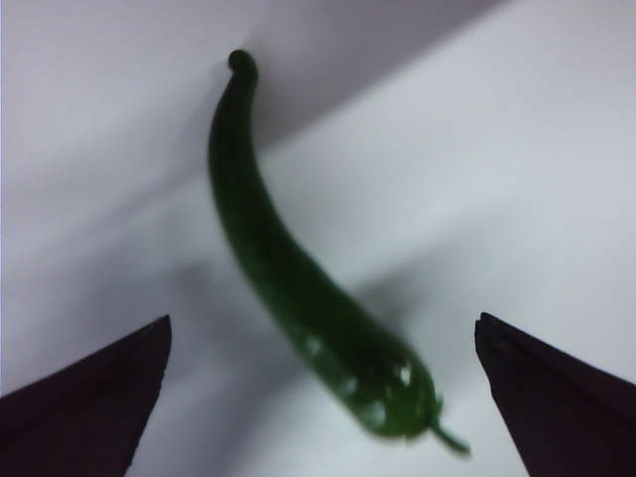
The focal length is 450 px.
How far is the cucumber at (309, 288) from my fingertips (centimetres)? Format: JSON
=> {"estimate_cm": 3.2}
